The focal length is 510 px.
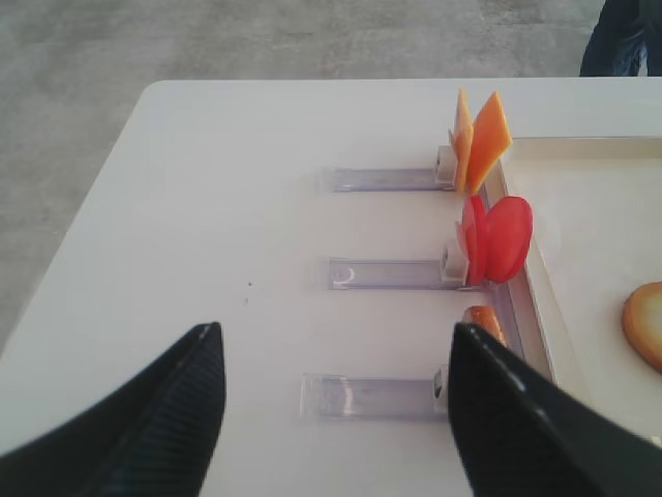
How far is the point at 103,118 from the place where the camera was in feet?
6.52

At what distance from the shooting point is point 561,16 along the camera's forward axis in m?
2.31

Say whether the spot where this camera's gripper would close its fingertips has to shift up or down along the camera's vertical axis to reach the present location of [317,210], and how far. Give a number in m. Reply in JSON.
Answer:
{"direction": "up", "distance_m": 0.044}

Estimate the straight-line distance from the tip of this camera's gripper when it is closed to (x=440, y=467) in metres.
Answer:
0.31

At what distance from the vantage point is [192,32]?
2.39m

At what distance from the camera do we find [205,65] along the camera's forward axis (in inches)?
86.70

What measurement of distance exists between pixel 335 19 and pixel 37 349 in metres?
2.24

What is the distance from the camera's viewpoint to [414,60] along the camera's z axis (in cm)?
214.4

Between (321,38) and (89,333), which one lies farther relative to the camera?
(321,38)

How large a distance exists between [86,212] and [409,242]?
0.36m

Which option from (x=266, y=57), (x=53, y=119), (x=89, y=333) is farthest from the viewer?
(x=266, y=57)

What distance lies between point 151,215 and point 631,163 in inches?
21.33

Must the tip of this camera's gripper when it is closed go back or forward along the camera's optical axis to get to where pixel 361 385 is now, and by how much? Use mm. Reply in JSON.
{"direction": "forward", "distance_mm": 299}

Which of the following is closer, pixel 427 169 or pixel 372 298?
pixel 372 298

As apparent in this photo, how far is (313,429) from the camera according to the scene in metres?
0.40

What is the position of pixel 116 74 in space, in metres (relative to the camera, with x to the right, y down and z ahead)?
(-0.926, -0.649, 2.191)

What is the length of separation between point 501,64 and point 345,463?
2.02 meters

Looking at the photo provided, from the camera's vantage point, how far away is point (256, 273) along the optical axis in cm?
50.4

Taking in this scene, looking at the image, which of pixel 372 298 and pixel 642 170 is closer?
pixel 372 298

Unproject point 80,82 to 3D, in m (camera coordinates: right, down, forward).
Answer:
(-1.069, -0.607, 2.167)

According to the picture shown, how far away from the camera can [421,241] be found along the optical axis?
0.52m

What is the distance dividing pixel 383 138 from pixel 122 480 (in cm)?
59.4

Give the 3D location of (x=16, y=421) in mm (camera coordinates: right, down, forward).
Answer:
(-258, 160, 417)

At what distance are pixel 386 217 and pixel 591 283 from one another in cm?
20.6

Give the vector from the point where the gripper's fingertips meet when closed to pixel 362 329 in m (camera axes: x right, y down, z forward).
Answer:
(0.026, 0.066, 0.335)

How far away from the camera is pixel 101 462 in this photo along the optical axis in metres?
0.07

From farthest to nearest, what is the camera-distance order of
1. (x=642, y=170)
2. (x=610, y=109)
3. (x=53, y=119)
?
(x=53, y=119) → (x=610, y=109) → (x=642, y=170)
